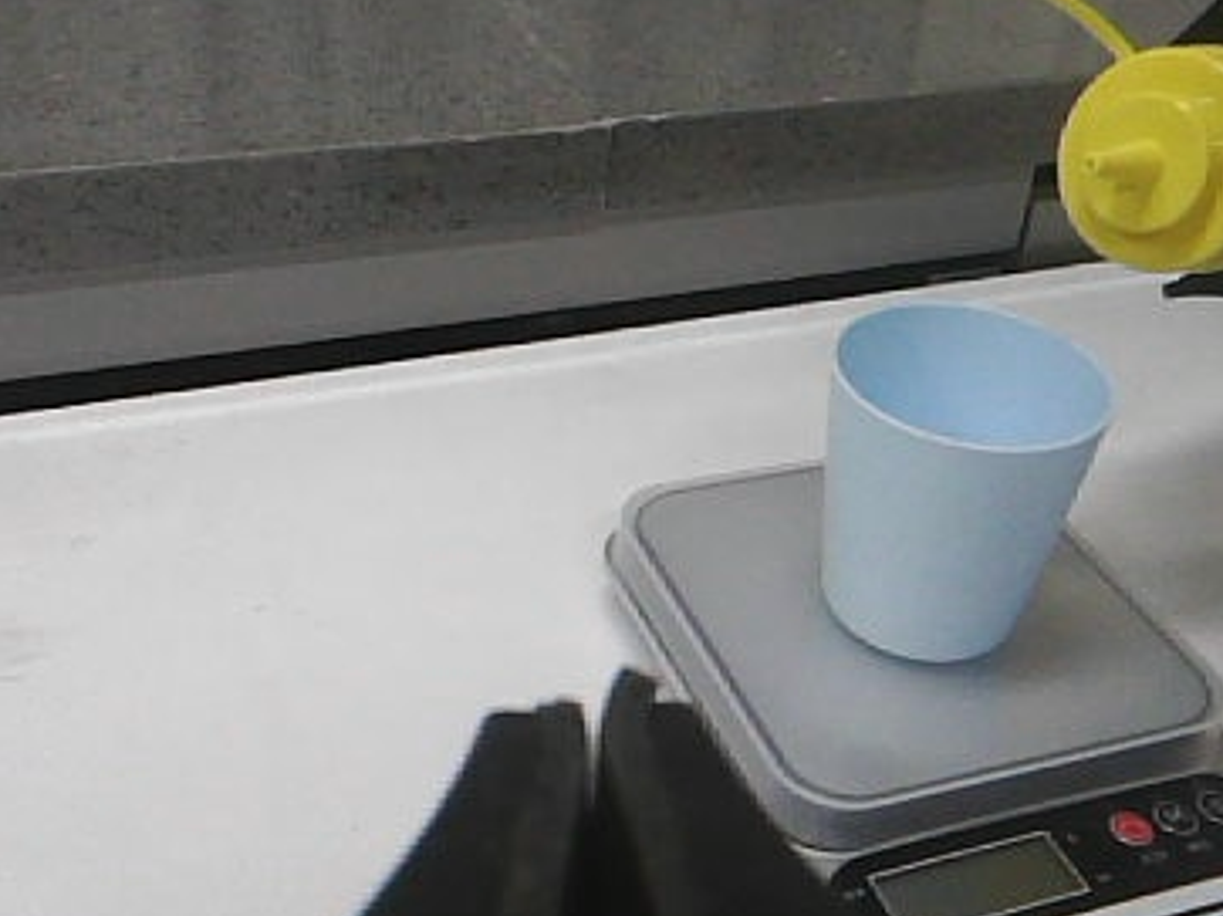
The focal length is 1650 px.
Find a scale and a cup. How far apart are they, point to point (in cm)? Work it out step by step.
Scale: at (1038, 812), depth ≈ 44.9 cm
Cup: at (971, 414), depth ≈ 48.1 cm
Gap in the image plane ≈ 10.9 cm
Depth gap = 48.1 - 44.9 = 3.2 cm
Total distance = √(gap in the image plane² + depth gap²) = √(10.9² + 3.2²) = 11.4 cm
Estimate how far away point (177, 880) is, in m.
0.436
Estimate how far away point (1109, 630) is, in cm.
49.2
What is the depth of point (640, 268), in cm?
69.0
